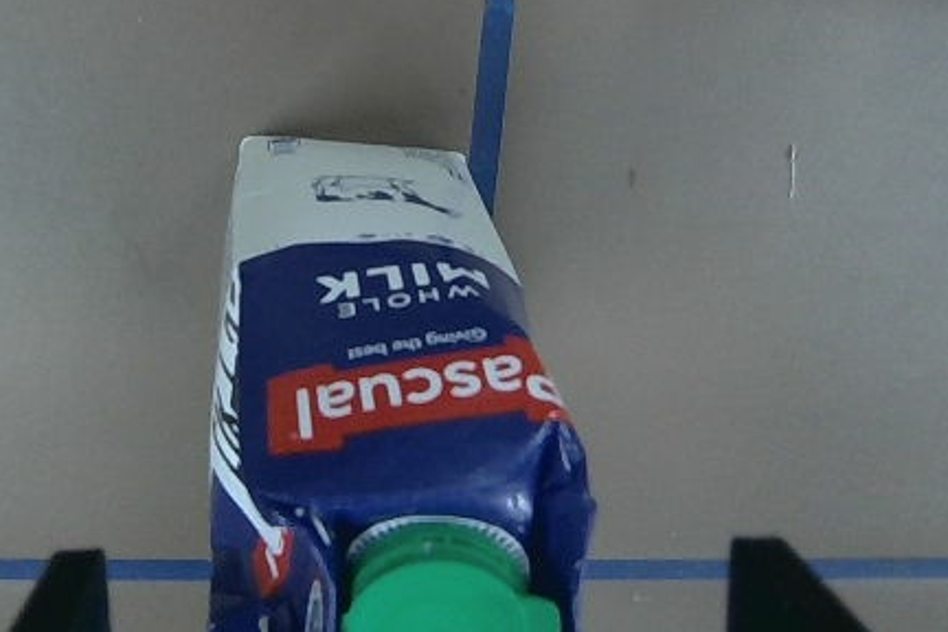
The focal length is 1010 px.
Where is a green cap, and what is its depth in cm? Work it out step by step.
Location: (446, 630)
Endpoints: (350, 612), (556, 612)
Size in pixels = 556 - 350 = 206 px
Actual size ~ 3.4 cm
Depth = focal length * actual size / size in pixels = 1010 * 3.4 / 206 = 16.7 cm
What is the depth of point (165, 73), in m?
0.326
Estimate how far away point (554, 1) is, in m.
0.324
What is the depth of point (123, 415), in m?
0.369
